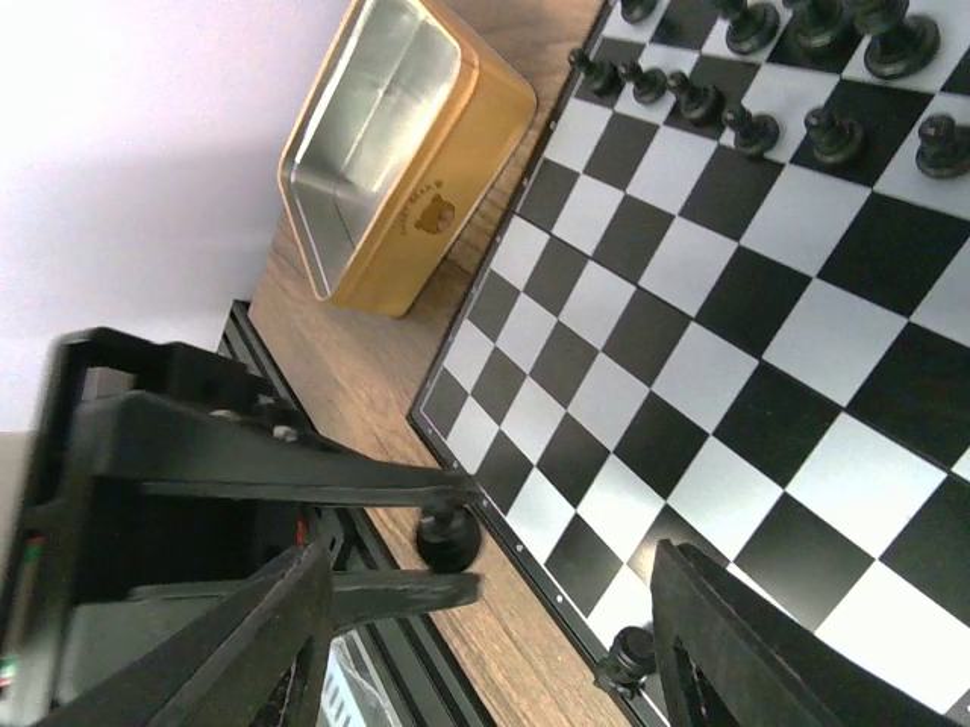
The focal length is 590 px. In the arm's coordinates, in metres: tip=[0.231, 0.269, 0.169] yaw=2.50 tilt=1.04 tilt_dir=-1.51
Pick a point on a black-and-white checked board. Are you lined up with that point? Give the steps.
Black-and-white checked board: pixel (705, 349)
Where the gripper would land if it went straight down: (816, 556)
Gap right in the picture: about -0.028 m
Gap up in the picture: about 0.075 m
Picture right, in the arm's axes = (cos(yaw), sin(yaw)) = (cos(2.50), sin(2.50)) = (-0.801, 0.598)
Picture up, in the arm's axes = (-sin(yaw), cos(yaw)) = (-0.598, -0.801)
Move = gap right * picture right + gap up * picture up = -0.028 * (-0.801, 0.598) + 0.075 * (-0.598, -0.801) = (-0.022, -0.077) m
Target = tip + move = (0.231, 0.269) + (-0.022, -0.077) = (0.209, 0.192) m
Distance to move = sqrt((-0.022)^2 + (-0.077)^2) = 0.080 m
Lined up (within 0.02 m)? 0.080 >= 0.02, so no
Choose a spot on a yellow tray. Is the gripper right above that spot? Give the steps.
Yellow tray: pixel (416, 112)
Where the gripper would land if it went straight down: (816, 556)
Gap right in the picture: about -0.253 m
Gap up in the picture: about 0.325 m
Picture right, in the arm's axes = (cos(yaw), sin(yaw)) = (cos(2.50), sin(2.50)) = (-0.801, 0.598)
Picture up, in the arm's axes = (-sin(yaw), cos(yaw)) = (-0.598, -0.801)
Move = gap right * picture right + gap up * picture up = -0.253 * (-0.801, 0.598) + 0.325 * (-0.598, -0.801) = (0.008, -0.412) m
Target = tip + move = (0.231, 0.269) + (0.008, -0.412) = (0.239, -0.143) m
Distance to move = sqrt(0.008^2 + (-0.412)^2) = 0.412 m
Lined up (within 0.02 m)? 0.412 >= 0.02, so no
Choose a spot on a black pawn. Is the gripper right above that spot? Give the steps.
Black pawn: pixel (944, 143)
Where the gripper would land if it went straight down: (816, 556)
Gap right in the picture: about 0.056 m
Gap up in the picture: about 0.113 m
Picture right, in the arm's axes = (cos(yaw), sin(yaw)) = (cos(2.50), sin(2.50)) = (-0.801, 0.598)
Picture up, in the arm's axes = (-sin(yaw), cos(yaw)) = (-0.598, -0.801)
Move = gap right * picture right + gap up * picture up = 0.056 * (-0.801, 0.598) + 0.113 * (-0.598, -0.801) = (-0.112, -0.057) m
Target = tip + move = (0.231, 0.269) + (-0.112, -0.057) = (0.119, 0.212) m
Distance to move = sqrt((-0.112)^2 + (-0.057)^2) = 0.126 m
Lined up (within 0.02 m)? 0.126 >= 0.02, so no
